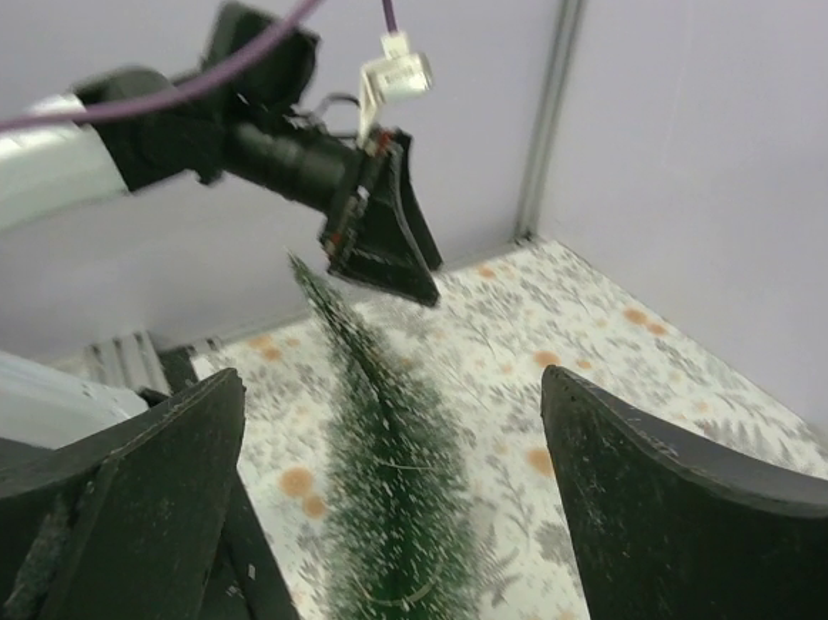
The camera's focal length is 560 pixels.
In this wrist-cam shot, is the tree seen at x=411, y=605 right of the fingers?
Yes

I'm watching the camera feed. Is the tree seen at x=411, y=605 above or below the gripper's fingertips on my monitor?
Below

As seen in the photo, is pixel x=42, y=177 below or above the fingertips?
Above

